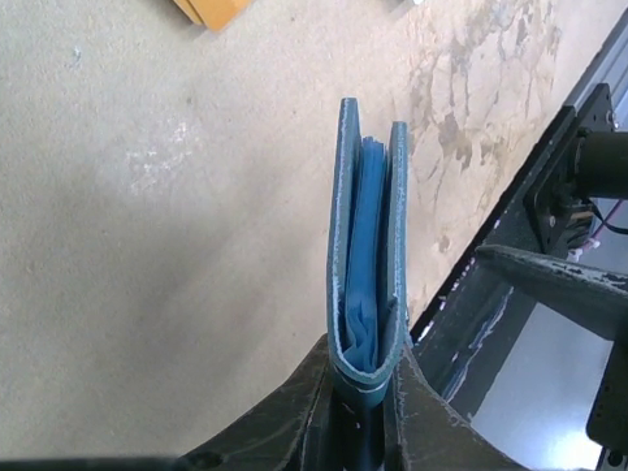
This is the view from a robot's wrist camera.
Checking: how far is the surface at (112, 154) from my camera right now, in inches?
Roughly 8.5 in.

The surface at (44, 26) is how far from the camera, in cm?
That's 19.5 cm.

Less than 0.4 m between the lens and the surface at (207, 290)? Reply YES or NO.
YES

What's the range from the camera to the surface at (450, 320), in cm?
About 39.3 cm.

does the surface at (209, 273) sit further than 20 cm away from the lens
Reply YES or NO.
YES

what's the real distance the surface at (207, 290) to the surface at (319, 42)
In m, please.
Straight line: 0.131 m.

